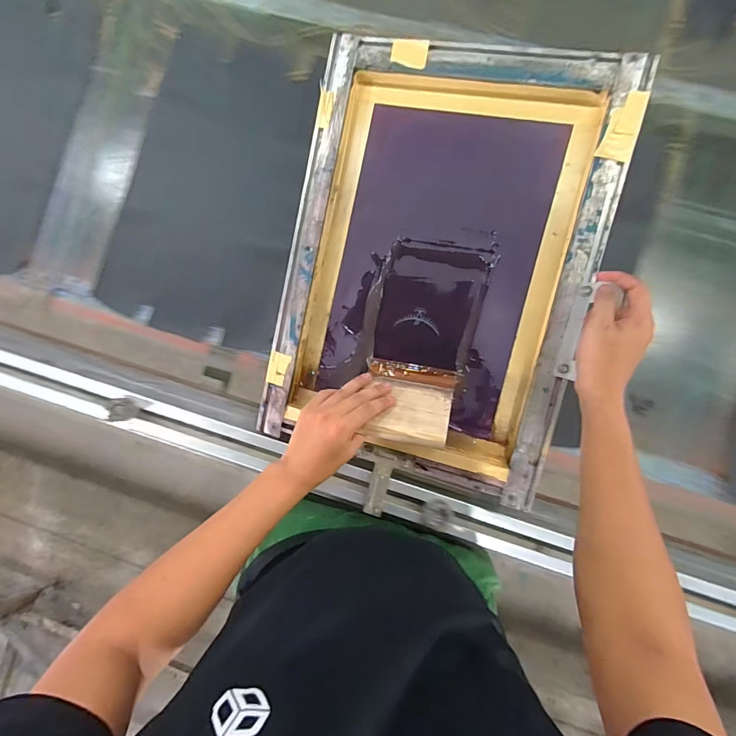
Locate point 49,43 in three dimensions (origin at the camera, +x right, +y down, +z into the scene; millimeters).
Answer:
(-521, -531, 650)

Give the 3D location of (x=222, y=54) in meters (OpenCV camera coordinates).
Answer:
(-0.230, -0.497, 0.630)

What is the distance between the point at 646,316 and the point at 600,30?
0.489 m

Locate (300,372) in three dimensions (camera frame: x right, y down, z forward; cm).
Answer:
(-10.2, 0.7, 60.3)

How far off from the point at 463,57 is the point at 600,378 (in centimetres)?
41.9

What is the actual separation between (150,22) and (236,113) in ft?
0.738

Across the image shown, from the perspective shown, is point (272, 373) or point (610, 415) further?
point (272, 373)

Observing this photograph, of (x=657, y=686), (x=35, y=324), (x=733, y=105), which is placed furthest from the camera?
(x=35, y=324)

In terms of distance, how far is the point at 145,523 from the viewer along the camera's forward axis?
1431mm

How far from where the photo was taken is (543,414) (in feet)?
1.654

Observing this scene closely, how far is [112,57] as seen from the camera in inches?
25.67

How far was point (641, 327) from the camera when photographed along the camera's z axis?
0.409m

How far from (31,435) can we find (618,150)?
1.784 m

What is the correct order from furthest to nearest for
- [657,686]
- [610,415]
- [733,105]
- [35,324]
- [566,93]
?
1. [35,324]
2. [733,105]
3. [566,93]
4. [610,415]
5. [657,686]

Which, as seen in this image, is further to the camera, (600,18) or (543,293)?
(600,18)

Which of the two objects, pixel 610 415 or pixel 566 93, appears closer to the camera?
pixel 610 415

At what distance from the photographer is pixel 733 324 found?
21.85 inches

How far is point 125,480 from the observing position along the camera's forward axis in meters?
1.390

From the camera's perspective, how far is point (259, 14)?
630mm

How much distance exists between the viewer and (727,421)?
0.553m

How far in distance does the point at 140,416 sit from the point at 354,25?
0.689 meters

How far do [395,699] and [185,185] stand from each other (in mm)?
683

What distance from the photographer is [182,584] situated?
37.3 cm
